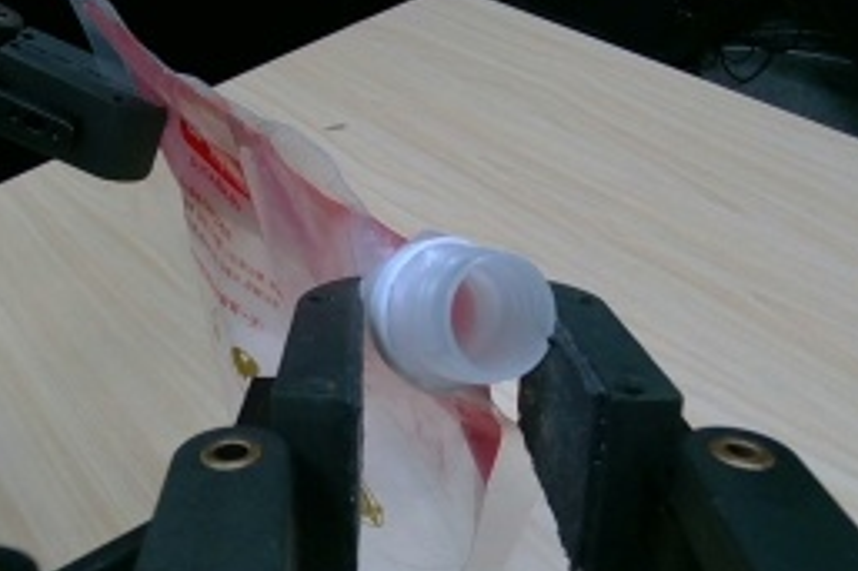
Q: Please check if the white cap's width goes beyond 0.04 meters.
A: No.
